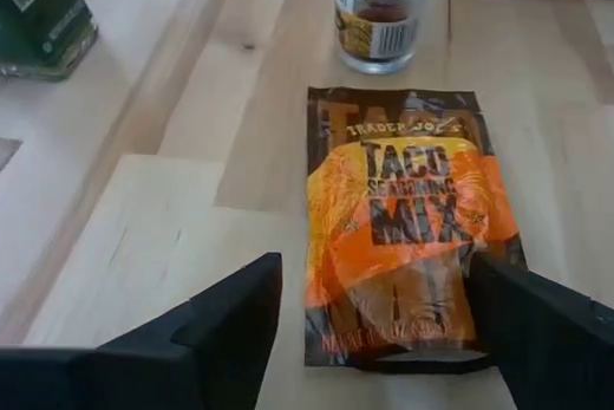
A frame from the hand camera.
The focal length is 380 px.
**Question:** Say whether the packet is left of the gripper. True or false?
**Answer:** False

**Question:** how far ahead along the gripper direction is the packet
Report lengths in millimetres. Reply in plain English.
**Answer:** Around 31mm forward.

